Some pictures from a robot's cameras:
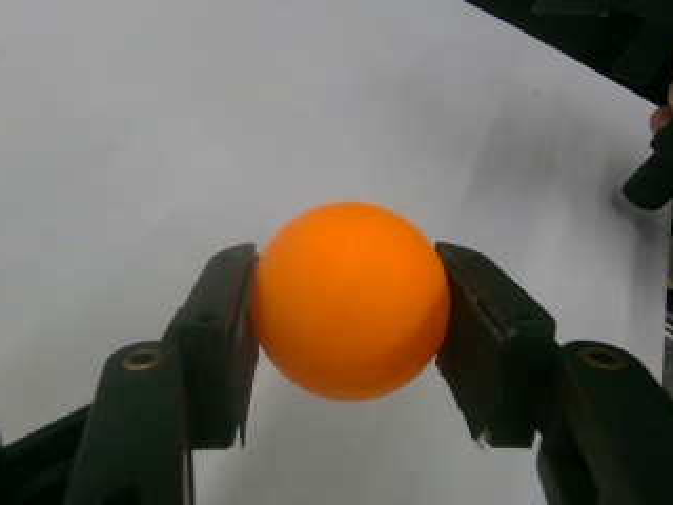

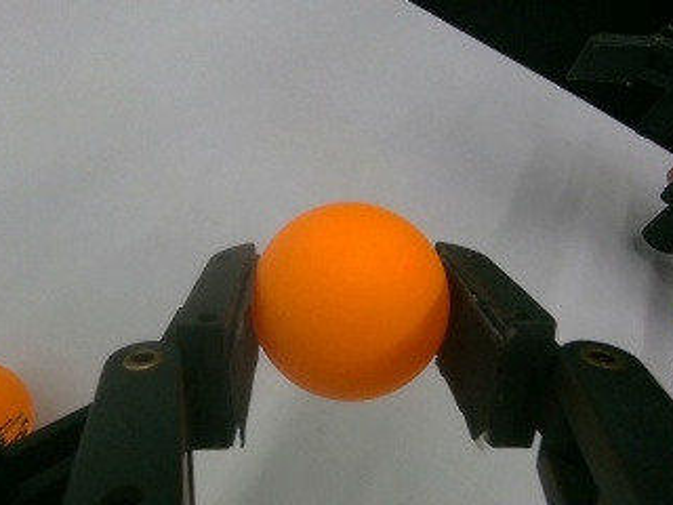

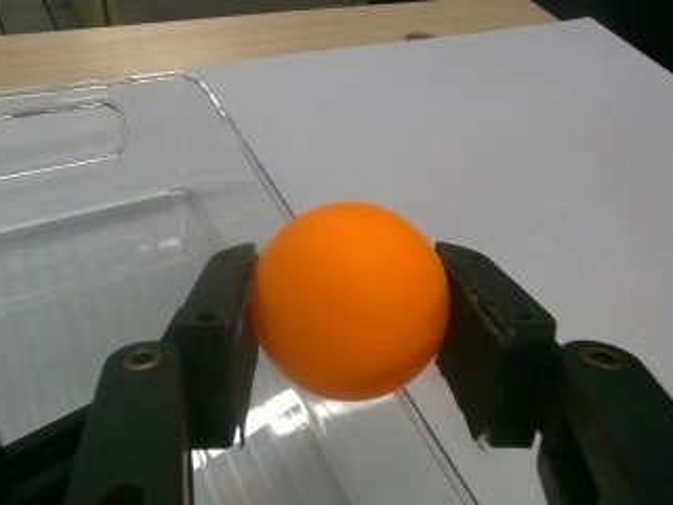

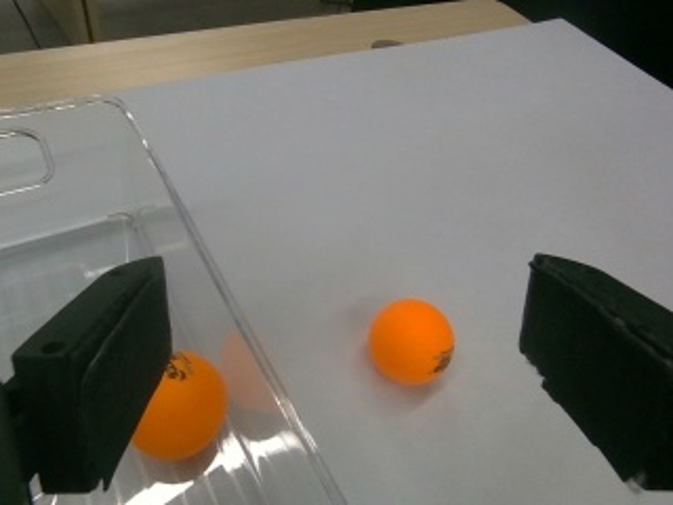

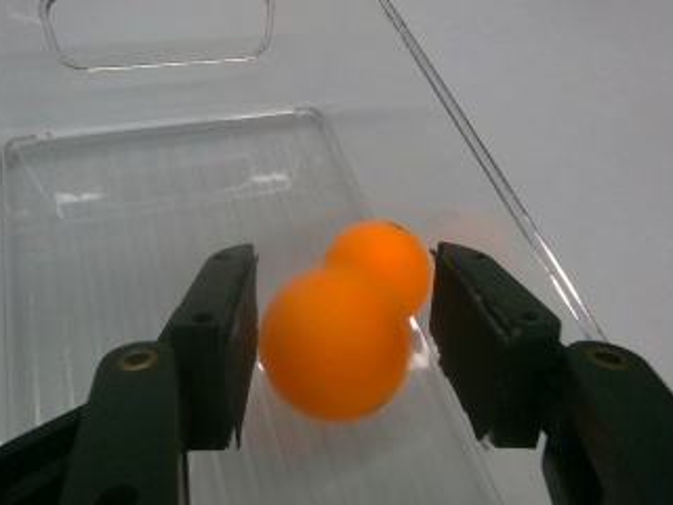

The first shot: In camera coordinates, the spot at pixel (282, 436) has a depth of 160mm.
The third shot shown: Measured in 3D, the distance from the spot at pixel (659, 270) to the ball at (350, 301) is 338mm.
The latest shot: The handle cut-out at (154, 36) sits 243mm from the camera.
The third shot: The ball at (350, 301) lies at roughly 71mm from the camera.
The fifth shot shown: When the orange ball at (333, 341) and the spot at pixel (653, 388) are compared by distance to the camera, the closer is the spot at pixel (653, 388).
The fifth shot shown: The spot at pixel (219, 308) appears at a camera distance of 76mm.
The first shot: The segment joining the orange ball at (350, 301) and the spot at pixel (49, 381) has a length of 127mm.
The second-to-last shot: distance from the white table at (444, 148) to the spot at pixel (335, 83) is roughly 106mm
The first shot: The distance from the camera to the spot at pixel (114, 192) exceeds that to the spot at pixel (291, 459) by 33mm.
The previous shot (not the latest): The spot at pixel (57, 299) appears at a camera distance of 212mm.
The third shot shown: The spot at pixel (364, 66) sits 391mm from the camera.
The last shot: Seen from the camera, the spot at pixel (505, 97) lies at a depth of 289mm.
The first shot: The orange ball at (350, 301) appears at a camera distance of 70mm.
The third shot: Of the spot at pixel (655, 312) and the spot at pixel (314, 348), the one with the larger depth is the spot at pixel (655, 312).
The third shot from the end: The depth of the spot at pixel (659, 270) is 329mm.
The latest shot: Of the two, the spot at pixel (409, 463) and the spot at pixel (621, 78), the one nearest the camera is the spot at pixel (409, 463).
